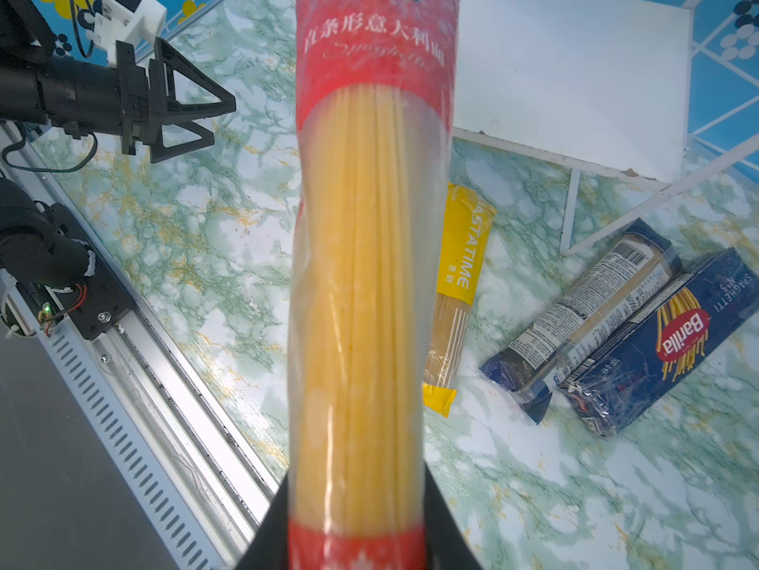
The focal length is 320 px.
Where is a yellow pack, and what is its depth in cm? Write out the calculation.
Pixel: (470, 214)
Endpoints: (444, 416), (473, 190)
Span in the image = √((473 − 444)² + (416 − 190)²) = 228 px
True span ≈ 26.9 cm
Depth = focal length × true span ÷ span in the image = 320 × 26.9 ÷ 228 = 37.8 cm
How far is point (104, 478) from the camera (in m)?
0.371
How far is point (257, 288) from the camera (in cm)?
42.9
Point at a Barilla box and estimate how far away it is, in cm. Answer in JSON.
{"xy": [660, 345], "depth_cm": 35.3}
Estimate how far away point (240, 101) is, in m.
0.510
